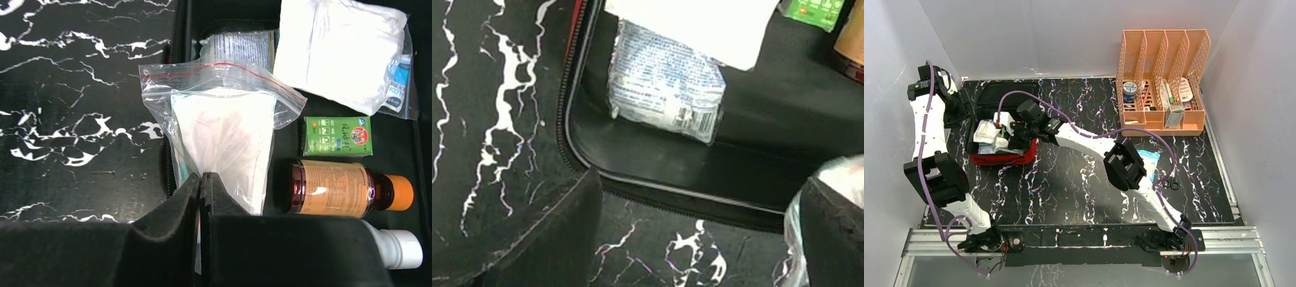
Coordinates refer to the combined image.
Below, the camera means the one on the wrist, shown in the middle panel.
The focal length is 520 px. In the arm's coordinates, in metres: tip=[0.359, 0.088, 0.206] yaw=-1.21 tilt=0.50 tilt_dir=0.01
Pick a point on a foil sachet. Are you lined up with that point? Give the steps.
Foil sachet: at (667, 76)
Where the gripper would land: (651, 34)
Gap right in the picture ≈ 0.008 m
Gap up in the picture ≈ -0.027 m
Picture right, in the arm's axes = (cos(yaw), sin(yaw)) = (cos(-1.21), sin(-1.21)) = (0.353, -0.936)
Picture up, in the arm's axes = (-sin(yaw), cos(yaw)) = (0.936, 0.353)
Move = gap right * picture right + gap up * picture up = 0.008 * (0.353, -0.936) + (-0.027) * (0.936, 0.353) = (-0.022, -0.017) m
New position = tip + move = (0.359, 0.088) + (-0.022, -0.017) = (0.337, 0.071) m
Distance to move = sqrt((-0.022)^2 + (-0.017)^2) = 0.028 m
Lined up (within 0.02 m)? 0.028 >= 0.02, so no
